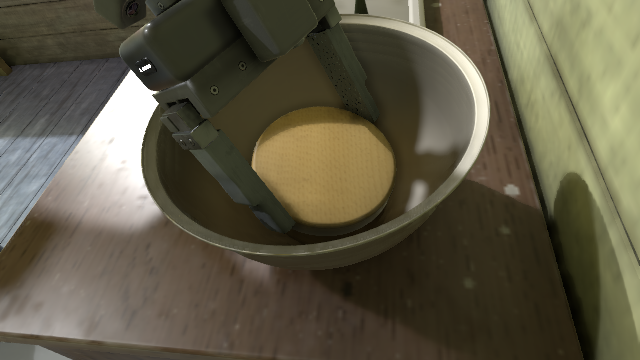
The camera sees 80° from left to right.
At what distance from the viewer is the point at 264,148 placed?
266mm

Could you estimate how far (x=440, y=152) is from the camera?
25.3cm

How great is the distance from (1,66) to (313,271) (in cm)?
276.8

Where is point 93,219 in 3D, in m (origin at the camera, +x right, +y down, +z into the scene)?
(-0.190, 0.033, 0.323)

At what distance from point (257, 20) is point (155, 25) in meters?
0.044

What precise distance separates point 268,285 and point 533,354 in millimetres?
160

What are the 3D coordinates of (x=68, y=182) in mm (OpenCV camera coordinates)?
(-234, 2, 358)

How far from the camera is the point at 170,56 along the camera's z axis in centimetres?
17.0

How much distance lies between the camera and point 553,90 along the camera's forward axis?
25.6 centimetres

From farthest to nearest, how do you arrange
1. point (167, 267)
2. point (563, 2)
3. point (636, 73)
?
1. point (167, 267)
2. point (563, 2)
3. point (636, 73)

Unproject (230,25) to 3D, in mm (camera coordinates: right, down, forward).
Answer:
(-44, -75, 187)

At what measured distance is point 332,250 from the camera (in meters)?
0.161

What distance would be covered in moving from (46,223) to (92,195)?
1.63 inches

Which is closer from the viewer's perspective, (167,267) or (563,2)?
(563,2)

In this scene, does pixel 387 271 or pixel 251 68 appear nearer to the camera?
pixel 251 68

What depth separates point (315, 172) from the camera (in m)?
0.258

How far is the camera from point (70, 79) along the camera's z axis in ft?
6.913

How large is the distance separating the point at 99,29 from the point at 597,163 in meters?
2.399

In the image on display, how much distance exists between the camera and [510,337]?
0.215 m

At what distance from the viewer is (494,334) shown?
21.7 cm

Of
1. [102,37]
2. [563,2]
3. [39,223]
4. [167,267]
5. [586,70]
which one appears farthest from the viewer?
[102,37]

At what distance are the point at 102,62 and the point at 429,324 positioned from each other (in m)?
2.452

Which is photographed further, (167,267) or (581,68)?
(167,267)
